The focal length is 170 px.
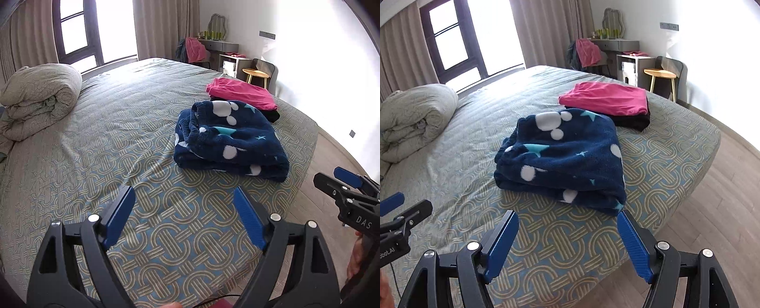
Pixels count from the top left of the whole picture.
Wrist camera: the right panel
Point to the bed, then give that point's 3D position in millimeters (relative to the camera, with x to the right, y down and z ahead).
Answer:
(556, 253), at (-20, 155, 226)

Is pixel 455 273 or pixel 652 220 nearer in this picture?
pixel 455 273

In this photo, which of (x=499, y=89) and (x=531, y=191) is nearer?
(x=531, y=191)

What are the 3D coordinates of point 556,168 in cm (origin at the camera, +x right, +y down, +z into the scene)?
(-2.3, 2.3, 27.7)

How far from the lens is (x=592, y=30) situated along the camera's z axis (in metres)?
2.609

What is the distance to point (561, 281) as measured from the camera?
0.190m

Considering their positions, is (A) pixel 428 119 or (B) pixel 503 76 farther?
(B) pixel 503 76

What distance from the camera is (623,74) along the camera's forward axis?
2158 mm

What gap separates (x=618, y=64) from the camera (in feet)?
6.929

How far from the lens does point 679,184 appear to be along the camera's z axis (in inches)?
11.01

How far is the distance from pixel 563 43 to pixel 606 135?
9.255ft

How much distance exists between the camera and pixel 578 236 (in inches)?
9.59

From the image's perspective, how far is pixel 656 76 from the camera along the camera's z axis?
1698 mm

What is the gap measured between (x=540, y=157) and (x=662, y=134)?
1.070ft

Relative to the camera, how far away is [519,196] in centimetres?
33.1

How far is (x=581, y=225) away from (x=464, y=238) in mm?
245

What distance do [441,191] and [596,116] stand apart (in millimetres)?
497

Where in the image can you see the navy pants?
(562, 159)

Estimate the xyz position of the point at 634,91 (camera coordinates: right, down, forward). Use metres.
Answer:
(0.224, -0.222, 0.530)
